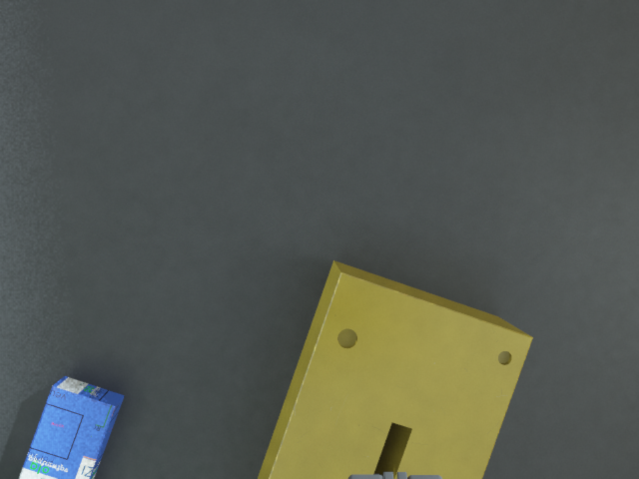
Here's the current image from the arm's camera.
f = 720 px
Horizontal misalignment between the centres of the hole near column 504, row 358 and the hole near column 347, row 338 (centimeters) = 7.0
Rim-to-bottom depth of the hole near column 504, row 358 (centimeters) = 0.3
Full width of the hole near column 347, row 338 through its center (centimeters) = 0.9
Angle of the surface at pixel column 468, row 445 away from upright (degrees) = 90
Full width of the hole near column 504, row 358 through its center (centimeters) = 0.6
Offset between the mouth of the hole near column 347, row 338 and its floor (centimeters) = 0.3
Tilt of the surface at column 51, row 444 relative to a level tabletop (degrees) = 0
